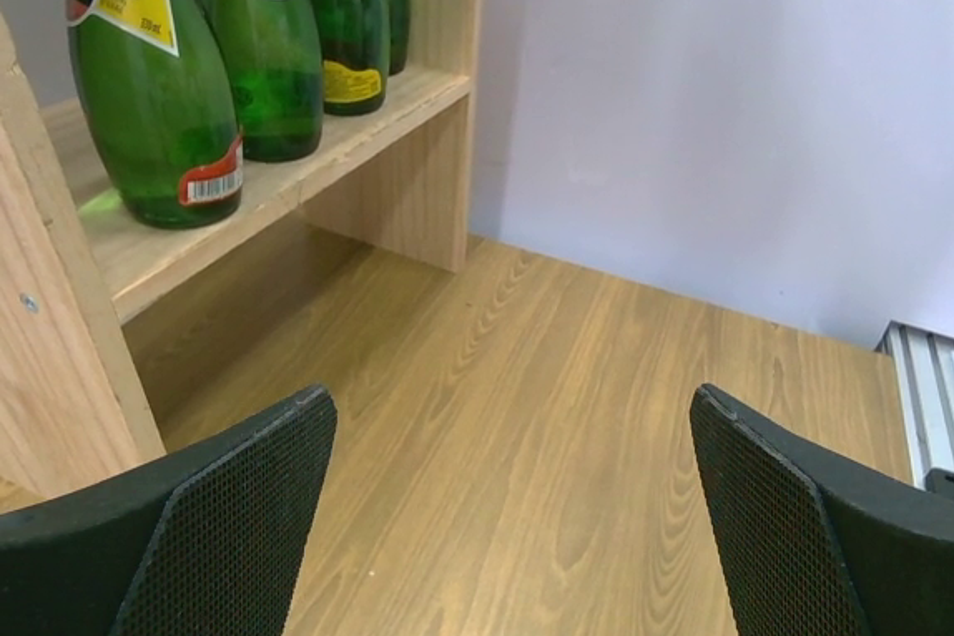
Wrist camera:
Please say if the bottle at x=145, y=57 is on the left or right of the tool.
left
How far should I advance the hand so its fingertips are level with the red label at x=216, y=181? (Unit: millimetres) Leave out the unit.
189
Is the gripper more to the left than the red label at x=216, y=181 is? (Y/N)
N
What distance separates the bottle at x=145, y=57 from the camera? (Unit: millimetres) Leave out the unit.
286
